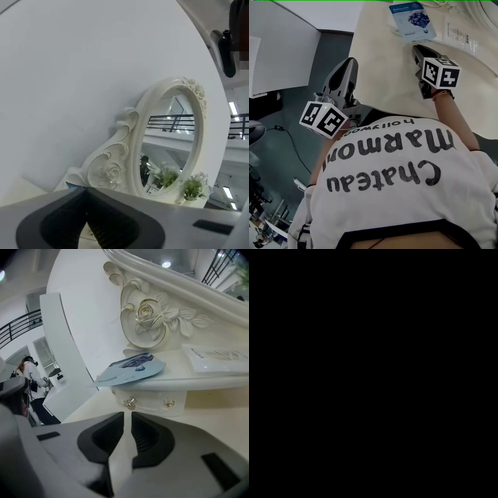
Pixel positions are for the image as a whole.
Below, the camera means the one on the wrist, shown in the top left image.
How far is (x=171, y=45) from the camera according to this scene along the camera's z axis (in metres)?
0.729

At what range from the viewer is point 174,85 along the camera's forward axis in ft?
1.885

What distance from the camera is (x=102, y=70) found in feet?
1.575

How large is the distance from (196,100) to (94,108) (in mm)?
588

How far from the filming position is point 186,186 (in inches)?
22.96

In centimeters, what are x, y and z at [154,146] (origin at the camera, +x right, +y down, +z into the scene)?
(15.5, 11.4, 64.1)

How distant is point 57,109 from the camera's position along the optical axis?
38.4 cm

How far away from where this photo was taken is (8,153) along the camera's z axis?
0.284 meters

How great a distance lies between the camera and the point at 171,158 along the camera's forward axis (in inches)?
28.67

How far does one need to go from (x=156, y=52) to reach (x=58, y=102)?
58.8 cm

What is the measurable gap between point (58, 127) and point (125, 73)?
1.224ft

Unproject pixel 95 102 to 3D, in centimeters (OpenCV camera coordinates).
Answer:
(-10.9, -8.8, 45.8)

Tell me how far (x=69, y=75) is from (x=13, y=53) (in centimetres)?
25.1

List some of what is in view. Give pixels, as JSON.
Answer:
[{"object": "oval mirror", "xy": [170, 139]}]

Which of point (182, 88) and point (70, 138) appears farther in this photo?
point (182, 88)

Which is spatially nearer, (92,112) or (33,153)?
(33,153)

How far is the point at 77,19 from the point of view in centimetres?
43.5

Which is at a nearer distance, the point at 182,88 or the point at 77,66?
the point at 77,66
